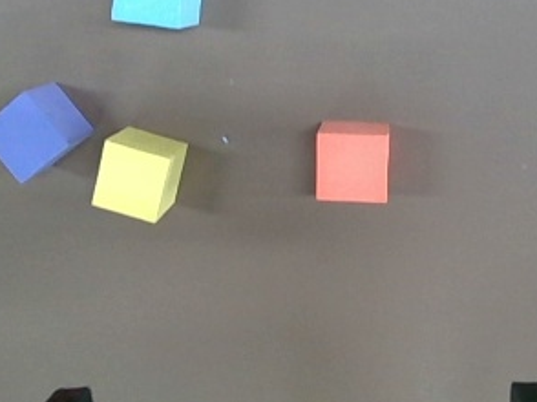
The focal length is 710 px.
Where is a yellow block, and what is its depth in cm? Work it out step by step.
Location: (139, 169)
Edges: (127, 214), (150, 135)
Size in pixels = sqrt((150 - 127)**2 + (214 - 135)**2) = 82 px
True size ~ 7.5 cm
Depth = focal length * true size / size in pixels = 710 * 7.5 / 82 = 64.9 cm
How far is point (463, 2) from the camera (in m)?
0.630
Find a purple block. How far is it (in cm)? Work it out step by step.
Location: (35, 132)
Edges: (0, 158), (70, 102)
Size in pixels = sqrt((70 - 0)**2 + (158 - 102)**2) = 90 px
True size ~ 7.8 cm
Depth = focal length * true size / size in pixels = 710 * 7.8 / 90 = 61.5 cm
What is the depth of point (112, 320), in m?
0.720
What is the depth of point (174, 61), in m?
0.657
